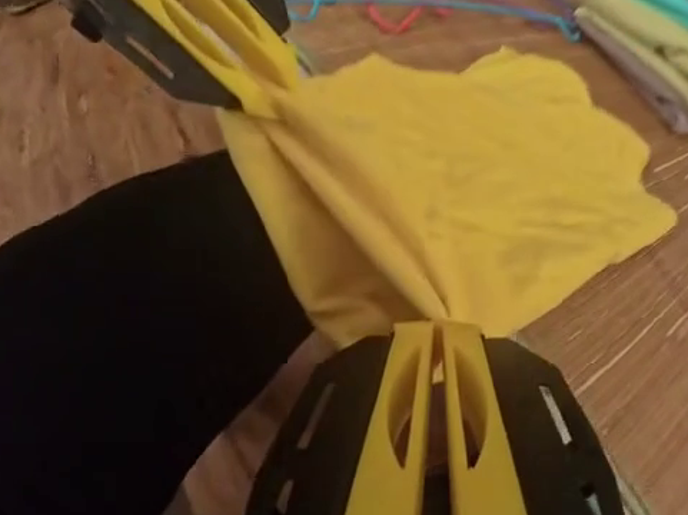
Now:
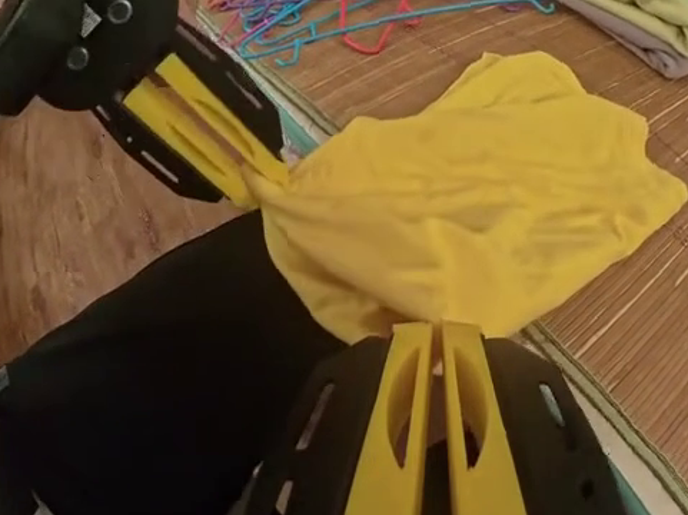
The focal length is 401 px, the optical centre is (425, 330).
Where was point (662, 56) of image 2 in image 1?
[675, 109]
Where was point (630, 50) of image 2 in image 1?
[643, 97]
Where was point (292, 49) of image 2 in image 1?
[308, 5]
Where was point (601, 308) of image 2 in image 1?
[601, 348]
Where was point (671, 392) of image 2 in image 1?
[655, 441]
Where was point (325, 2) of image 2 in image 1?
out of view
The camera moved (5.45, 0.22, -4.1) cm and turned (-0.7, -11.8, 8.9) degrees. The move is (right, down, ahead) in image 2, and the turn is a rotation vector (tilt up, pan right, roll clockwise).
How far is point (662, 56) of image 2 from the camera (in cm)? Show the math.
In image 1: (675, 109)
Lens distortion: too large to triangulate
Depth by eye ≈ 37.9 cm
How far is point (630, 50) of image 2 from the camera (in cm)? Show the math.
In image 1: (643, 97)
Lens distortion: too large to triangulate
Depth by eye ≈ 41.4 cm
